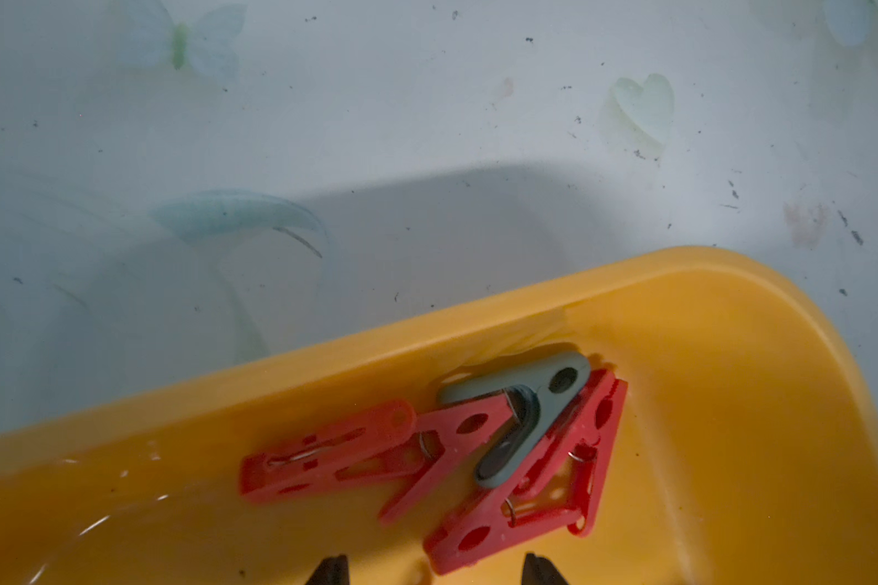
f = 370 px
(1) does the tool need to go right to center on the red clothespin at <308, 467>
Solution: No.
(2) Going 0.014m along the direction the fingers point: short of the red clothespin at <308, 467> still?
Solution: Yes.
